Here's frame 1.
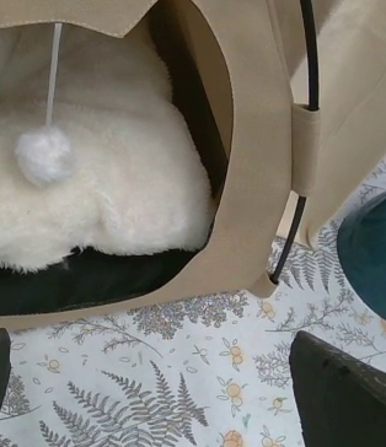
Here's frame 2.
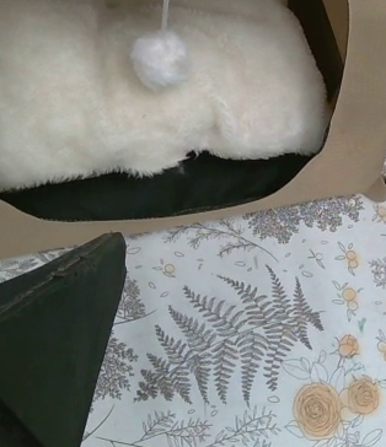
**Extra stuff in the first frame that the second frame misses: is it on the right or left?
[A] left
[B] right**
B

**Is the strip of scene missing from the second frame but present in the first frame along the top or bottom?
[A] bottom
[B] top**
B

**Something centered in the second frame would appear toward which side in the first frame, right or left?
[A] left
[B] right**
A

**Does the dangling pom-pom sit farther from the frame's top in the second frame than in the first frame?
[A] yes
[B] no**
B

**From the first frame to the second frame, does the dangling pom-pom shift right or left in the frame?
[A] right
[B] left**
A

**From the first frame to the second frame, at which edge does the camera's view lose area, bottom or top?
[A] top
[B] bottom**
A

